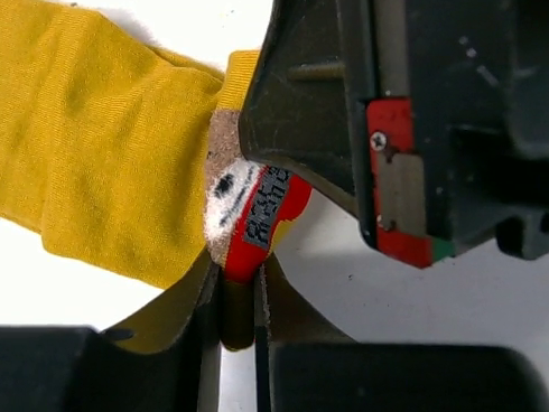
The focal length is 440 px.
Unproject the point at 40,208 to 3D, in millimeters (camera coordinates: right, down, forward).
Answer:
(-87, 1, 159)

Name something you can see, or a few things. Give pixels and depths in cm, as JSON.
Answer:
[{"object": "sock", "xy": [72, 132], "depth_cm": 14.8}]

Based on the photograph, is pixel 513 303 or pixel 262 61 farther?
pixel 513 303

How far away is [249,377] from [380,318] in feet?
0.17

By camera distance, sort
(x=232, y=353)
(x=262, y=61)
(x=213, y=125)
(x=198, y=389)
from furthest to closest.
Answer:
(x=232, y=353), (x=213, y=125), (x=262, y=61), (x=198, y=389)

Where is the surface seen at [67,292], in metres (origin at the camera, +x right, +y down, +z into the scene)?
(-0.080, 0.034, 0.167)

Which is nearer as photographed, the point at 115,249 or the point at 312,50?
the point at 312,50

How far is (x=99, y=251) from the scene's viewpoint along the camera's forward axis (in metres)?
0.15

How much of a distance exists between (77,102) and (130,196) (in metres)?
0.04

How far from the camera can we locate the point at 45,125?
0.15 m

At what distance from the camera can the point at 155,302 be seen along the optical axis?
0.09m

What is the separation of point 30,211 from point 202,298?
0.10 meters

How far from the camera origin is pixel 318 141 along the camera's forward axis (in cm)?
9.8

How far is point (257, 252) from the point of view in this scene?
0.12 m

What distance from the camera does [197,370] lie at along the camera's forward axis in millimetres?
84

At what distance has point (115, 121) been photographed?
0.15m

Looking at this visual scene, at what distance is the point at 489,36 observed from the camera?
0.124 ft

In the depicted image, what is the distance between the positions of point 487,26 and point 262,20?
0.415 feet
